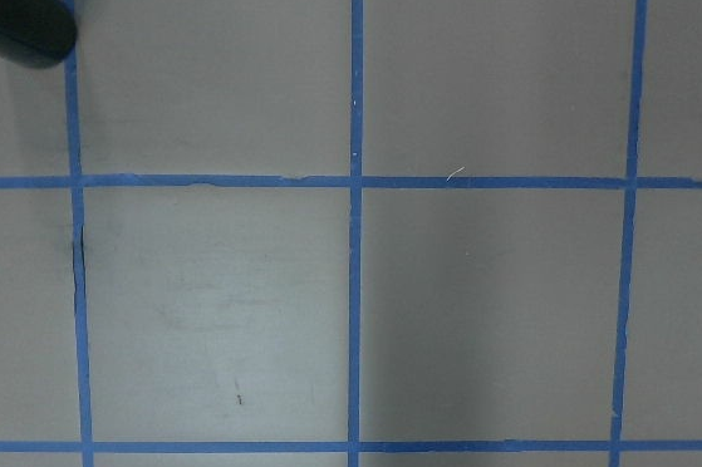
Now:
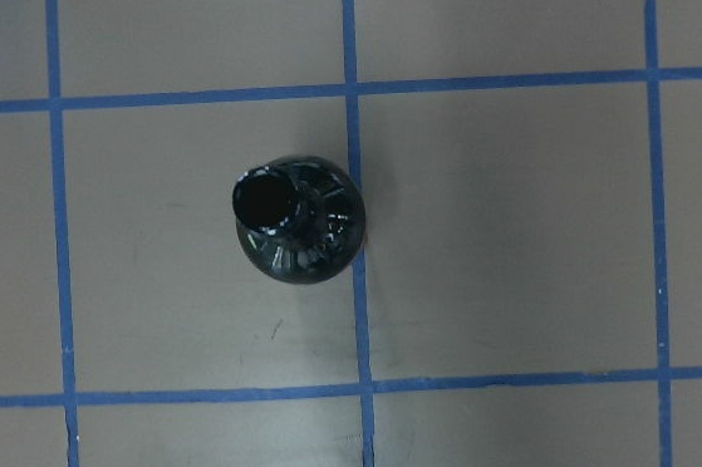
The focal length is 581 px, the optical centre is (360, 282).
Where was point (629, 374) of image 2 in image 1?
[324, 181]
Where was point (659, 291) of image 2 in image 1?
[354, 103]
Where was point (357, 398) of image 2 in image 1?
[67, 191]
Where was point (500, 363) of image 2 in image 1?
[203, 164]
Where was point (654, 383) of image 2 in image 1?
[347, 190]
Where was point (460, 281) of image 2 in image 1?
[167, 83]
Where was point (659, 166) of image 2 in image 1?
out of view
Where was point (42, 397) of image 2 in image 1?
out of view
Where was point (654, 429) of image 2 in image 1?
[346, 234]
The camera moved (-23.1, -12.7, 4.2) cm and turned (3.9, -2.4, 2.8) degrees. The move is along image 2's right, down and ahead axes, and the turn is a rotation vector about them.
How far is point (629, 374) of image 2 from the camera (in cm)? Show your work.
Match in image 1: (324, 181)
Lens distortion: small
Without the rotation = (324, 181) rotated by (-3.9, 2.4, -2.8) degrees = (345, 223)
Disparity in x = 345 - 629 = -284 px
Pixels from centre = 345 - 360 = -15 px
Depth = (focal length * move right - pixels from centre * move ahead) / disparity = (581 * (-23.1) - (-15) * 4.2) / (-284) = (-13421.1 - (-63)) / (-284) = -13358.1 / (-284) = 47.0 cm
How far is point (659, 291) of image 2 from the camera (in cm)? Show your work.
Match in image 1: (354, 103)
Lens distortion: small
Without the rotation = (354, 103) rotated by (-3.9, 2.4, -2.8) degrees = (371, 145)
Disparity in x = 371 - 659 = -288 px
Pixels from centre = 371 - 360 = 11 px
Depth = (focal length * move right - pixels from centre * move ahead) / disparity = (581 * (-23.1) - 11 * 4.2) / (-288) = (-13421.1 - 46.2) / (-288) = -13467.3 / (-288) = 46.8 cm
